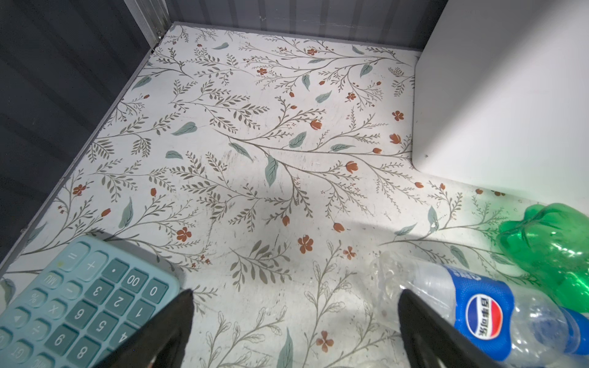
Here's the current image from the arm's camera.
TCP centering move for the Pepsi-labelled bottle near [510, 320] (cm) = right: 15 and down: 6
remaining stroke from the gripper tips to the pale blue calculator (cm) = 6
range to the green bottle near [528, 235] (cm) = 18
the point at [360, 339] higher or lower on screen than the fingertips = lower
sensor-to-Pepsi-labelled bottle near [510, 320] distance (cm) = 14
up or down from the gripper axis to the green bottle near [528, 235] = down
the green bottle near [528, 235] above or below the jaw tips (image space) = above
